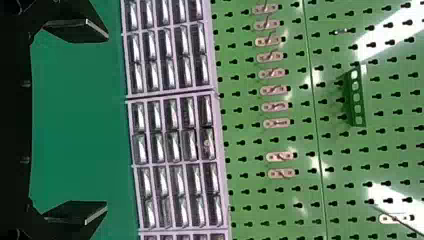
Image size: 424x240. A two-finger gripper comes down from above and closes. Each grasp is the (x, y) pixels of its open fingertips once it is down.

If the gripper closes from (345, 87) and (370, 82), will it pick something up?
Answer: Yes

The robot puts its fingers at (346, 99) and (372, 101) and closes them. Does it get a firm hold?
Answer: Yes

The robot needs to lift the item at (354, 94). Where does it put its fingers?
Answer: [[344, 90], [371, 97]]

